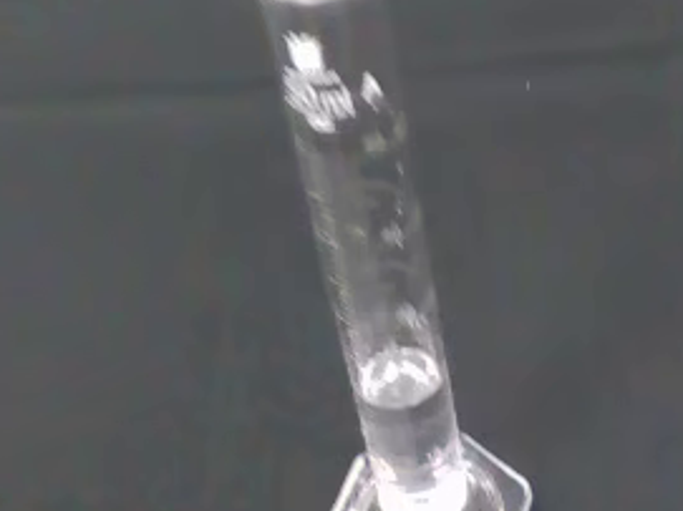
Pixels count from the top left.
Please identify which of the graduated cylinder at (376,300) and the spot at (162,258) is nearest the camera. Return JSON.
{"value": "graduated cylinder at (376,300)"}
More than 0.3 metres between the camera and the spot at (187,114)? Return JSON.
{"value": true}
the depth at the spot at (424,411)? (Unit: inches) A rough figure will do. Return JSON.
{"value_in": 16}
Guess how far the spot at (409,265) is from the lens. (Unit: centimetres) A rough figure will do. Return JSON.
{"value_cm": 38}
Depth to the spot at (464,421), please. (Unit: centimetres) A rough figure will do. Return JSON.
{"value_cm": 48}
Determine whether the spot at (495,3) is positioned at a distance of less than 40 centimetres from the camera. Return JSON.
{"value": false}
